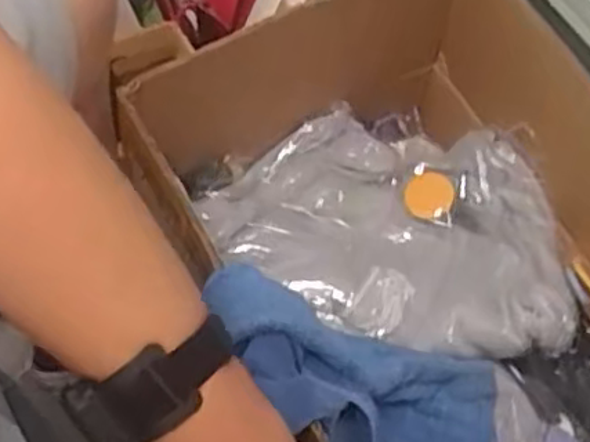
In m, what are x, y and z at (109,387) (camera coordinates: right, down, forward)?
(-0.083, 0.075, 0.368)

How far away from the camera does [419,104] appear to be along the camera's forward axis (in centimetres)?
107.4

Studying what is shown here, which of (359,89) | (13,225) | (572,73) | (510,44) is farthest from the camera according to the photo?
(359,89)

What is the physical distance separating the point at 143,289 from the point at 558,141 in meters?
0.64

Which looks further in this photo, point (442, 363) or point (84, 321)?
point (442, 363)

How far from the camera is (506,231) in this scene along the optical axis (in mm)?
896

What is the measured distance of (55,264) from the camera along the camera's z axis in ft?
1.12

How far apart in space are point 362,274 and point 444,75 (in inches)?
12.38

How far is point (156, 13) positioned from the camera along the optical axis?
118.7 cm

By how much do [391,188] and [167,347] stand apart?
0.60 metres

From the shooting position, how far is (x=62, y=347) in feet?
1.16

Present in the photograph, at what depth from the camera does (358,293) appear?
2.709ft

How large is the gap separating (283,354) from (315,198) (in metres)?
0.33

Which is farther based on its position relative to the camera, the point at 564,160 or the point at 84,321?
the point at 564,160

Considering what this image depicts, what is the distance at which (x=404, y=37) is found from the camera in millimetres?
1021

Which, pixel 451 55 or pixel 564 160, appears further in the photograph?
pixel 451 55

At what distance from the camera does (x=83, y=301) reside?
34.4 cm

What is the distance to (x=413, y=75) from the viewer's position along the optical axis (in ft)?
3.44

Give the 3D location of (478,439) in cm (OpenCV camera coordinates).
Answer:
(16.8, 20.1, 75.6)

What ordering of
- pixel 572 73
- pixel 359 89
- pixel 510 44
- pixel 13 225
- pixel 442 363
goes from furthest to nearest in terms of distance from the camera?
1. pixel 359 89
2. pixel 510 44
3. pixel 572 73
4. pixel 442 363
5. pixel 13 225

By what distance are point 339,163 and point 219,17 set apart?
11.58 inches

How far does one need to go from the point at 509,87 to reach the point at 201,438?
73.0 cm

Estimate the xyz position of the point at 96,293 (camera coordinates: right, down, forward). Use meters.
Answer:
(-0.084, 0.030, 0.344)
